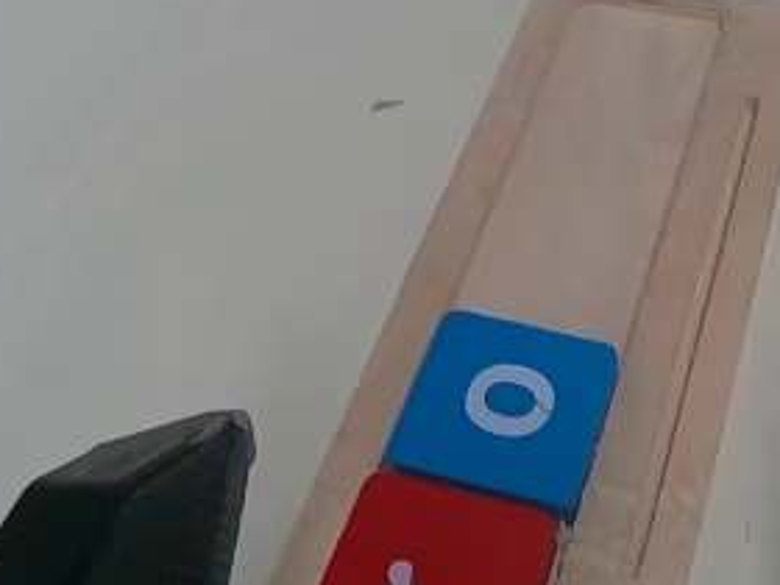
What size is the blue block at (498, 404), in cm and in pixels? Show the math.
Actual size ~ 2.8 cm
Edge pixels: (417, 380), (598, 435)
Apparent size = sqrt((598 - 417)**2 + (435 - 380)**2) = 189 px
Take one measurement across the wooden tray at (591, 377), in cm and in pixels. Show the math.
Actual size ~ 5.3 cm
Edge pixels: (385, 326), (723, 411)
Apparent size = sqrt((723 - 385)**2 + (411 - 326)**2) = 349 px
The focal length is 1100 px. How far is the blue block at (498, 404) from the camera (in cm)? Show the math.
Distance from the camera = focal length * actual size / apparent size = 1100 * 2.8 / 189 = 16.3 cm
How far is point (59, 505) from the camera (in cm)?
7.6
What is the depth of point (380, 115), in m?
0.207
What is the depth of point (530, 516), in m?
0.146
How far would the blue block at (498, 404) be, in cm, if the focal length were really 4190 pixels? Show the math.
Distance from the camera = focal length * actual size / apparent size = 4190 * 2.8 / 189 = 62.1 cm
